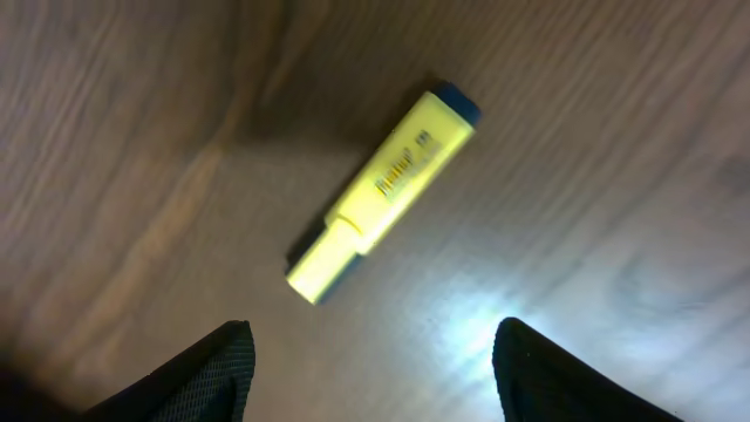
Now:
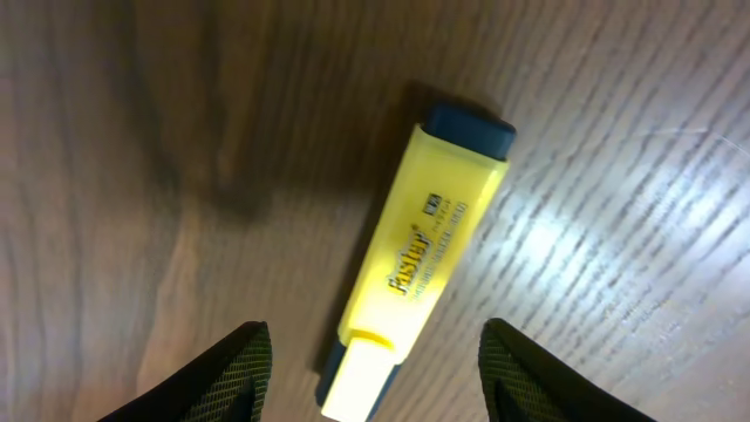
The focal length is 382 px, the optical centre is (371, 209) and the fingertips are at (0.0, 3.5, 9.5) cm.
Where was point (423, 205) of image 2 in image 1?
[416, 137]
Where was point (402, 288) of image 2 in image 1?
[384, 192]
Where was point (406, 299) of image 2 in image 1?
[384, 200]
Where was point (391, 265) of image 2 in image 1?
[382, 172]
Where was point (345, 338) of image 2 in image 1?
[329, 220]
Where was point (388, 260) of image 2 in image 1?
[380, 168]
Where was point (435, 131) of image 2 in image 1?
[436, 96]
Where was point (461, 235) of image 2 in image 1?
[434, 163]
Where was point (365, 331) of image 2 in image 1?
[346, 217]
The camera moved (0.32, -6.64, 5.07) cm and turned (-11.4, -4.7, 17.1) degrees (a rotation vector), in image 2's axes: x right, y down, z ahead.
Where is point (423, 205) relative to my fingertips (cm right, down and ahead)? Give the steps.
Same point in image 1: (416, 137)
Lens distortion: small
Corrected for the turn = (416, 137) rotated by (11.4, 4.7, -17.1) degrees = (415, 38)
Disparity in y = 38 - 205 = -167 px
Pixels from centre = 38 - 209 = -171 px
Depth = (focal length * move down - pixels from centre * move ahead) / disparity = (382 * (-6.64) - (-171) * 5.07) / (-167) = (-2536.48 - (-866.97)) / (-167) = -1669.51 / (-167) = 10.0 cm
Right of the camera = (x - centre x) * depth / focal length = (423 - 371) * 10.0 / 382 = 1.4 cm
Down from the camera = (y - centre y) * depth / focal length = (205 - 209) * 10.0 / 382 = -0.1 cm
Offset = (right, down, depth) - fingertips = (1.4, -0.1, 10.0) - (0.0, 3.5, 9.5) = (1.4, -3.6, 0.5) cm
Between the fingers? no
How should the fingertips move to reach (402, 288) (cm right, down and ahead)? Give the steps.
Same point in image 1: (384, 192)
Lens distortion: small
Corrected for the turn = (384, 192) rotated by (11.4, 4.7, -17.1) degrees = (399, 107)
Disparity in y = 107 - 288 = -181 px
Pixels from centre = 107 - 209 = -102 px
Depth = (focal length * move down - pixels from centre * move ahead) / disparity = (382 * (-6.64) - (-102) * 5.07) / (-181) = (-2536.48 - (-517.14)) / (-181) = -2019.34 / (-181) = 11.2 cm
Right of the camera = (x - centre x) * depth / focal length = (402 - 371) * 11.2 / 382 = 0.9 cm
Down from the camera = (y - centre y) * depth / focal length = (288 - 209) * 11.2 / 382 = 2.3 cm
Offset = (right, down, depth) - fingertips = (0.9, 2.3, 11.2) - (0.0, 3.5, 9.5) = (0.9, -1.2, 1.7) cm
Between the fingers? no
